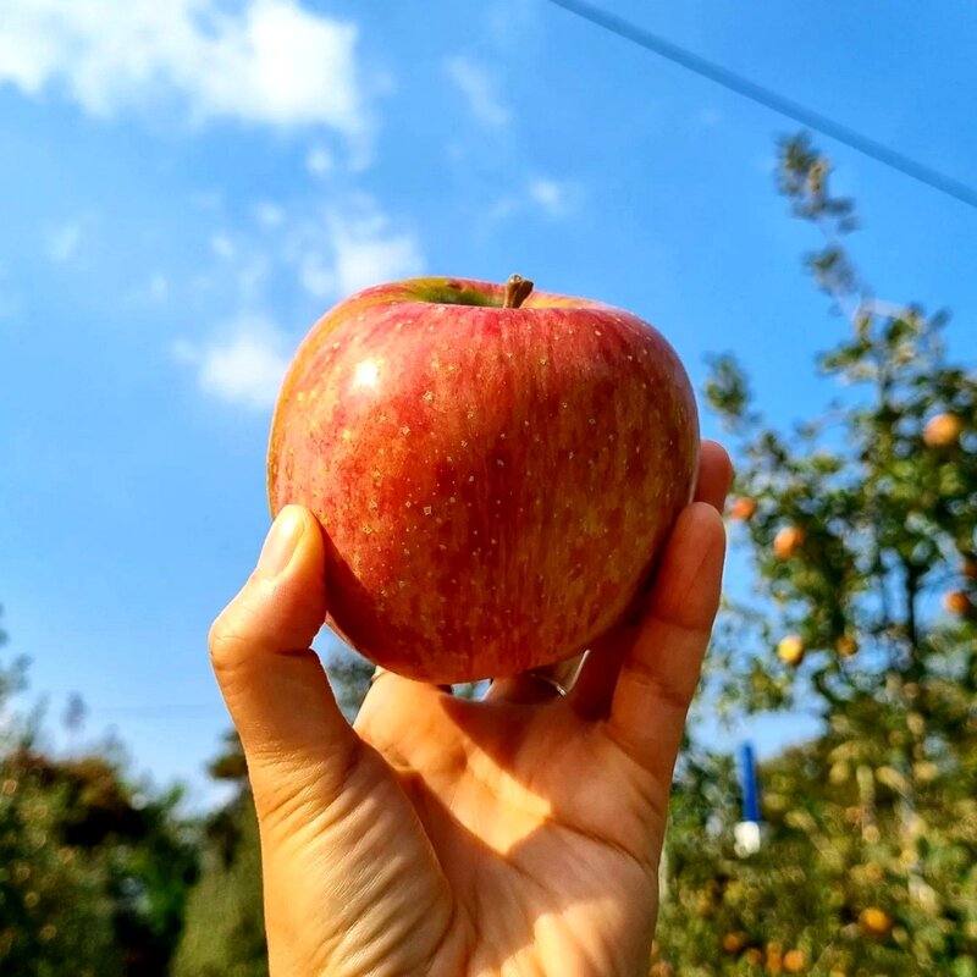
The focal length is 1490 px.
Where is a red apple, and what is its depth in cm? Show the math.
Location: (481, 470)
Edges: (269, 485), (697, 452)
Span in pixels = sqrt((697 - 269)**2 + (485 - 452)**2) = 429 px
Physical span ~ 9.0 cm
Distance from the camera = focal length * physical span / span in pixels = 1490 * 9.0 / 429 = 31.3 cm
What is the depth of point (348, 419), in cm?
31.2
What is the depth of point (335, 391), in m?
0.32
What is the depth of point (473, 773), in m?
0.36
